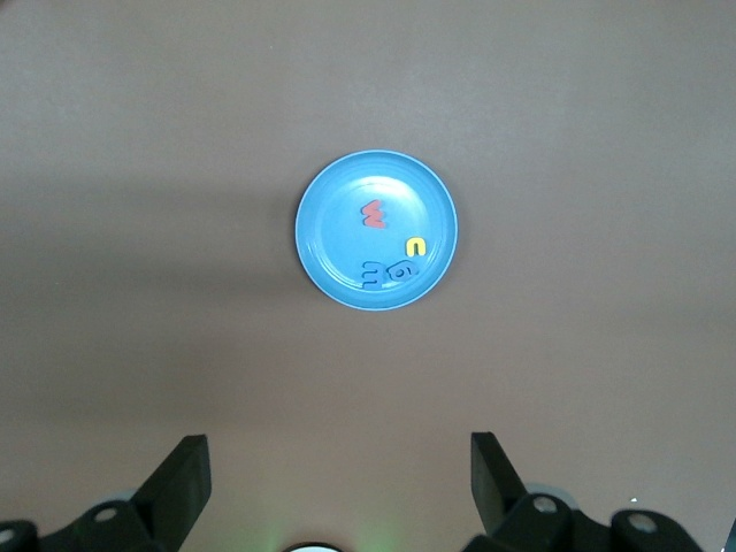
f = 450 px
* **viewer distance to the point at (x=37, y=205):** 53.7 cm
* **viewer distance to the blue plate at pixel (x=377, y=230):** 56.3 cm
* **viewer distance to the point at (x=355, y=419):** 63.7 cm
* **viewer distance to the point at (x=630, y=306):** 61.1 cm
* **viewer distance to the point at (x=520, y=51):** 51.8 cm
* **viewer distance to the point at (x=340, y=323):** 59.8 cm
